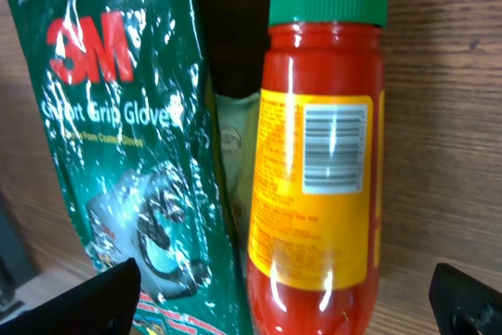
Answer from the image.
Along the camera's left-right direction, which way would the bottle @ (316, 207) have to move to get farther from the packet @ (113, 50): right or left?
right

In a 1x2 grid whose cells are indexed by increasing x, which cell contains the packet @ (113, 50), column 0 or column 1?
column 0

